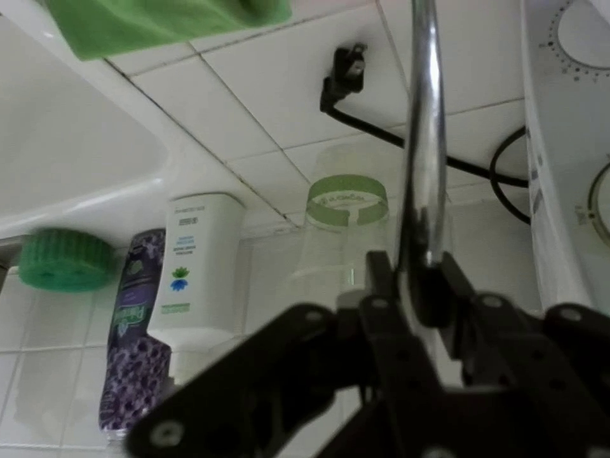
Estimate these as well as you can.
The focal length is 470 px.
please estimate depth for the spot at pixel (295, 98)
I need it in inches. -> roughly 13 in
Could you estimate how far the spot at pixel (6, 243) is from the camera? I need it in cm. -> roughly 57 cm
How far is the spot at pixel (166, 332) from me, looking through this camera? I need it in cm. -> roughly 41 cm
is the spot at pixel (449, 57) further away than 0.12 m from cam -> yes
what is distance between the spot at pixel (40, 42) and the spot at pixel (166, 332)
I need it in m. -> roughly 0.24 m
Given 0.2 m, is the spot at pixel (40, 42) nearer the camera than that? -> no
